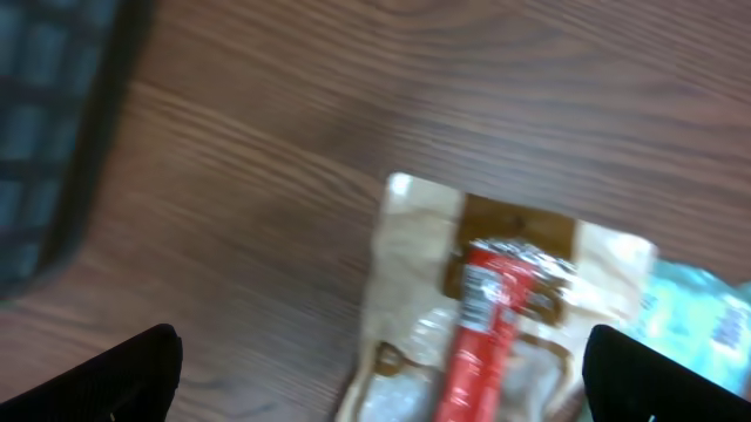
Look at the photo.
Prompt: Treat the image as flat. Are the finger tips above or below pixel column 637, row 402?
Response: above

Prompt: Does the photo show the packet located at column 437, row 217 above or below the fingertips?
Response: above

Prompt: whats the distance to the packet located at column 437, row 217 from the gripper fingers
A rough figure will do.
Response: 6 inches

